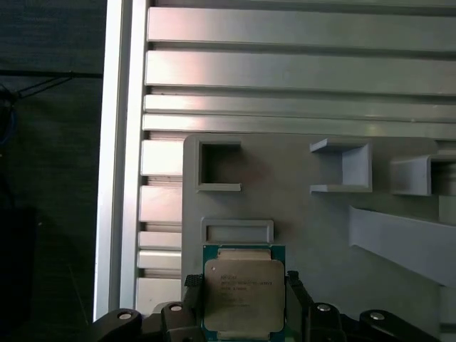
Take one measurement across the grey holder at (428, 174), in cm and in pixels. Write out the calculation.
Physical size ≈ 2.9 cm
Edges: (423, 155), (423, 195)
Size in the image = 195 - 155 = 40 px
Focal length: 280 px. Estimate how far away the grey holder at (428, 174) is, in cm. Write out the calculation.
Depth = focal length · physical size / size in the image = 280 · 2.9 / 40 = 20.3 cm
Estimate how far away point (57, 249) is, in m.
1.08
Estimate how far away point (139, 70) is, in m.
0.25
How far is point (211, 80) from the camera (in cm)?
24.9
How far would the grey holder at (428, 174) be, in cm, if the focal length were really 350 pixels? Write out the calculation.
Depth = focal length · physical size / size in the image = 350 · 2.9 / 40 = 25.4 cm
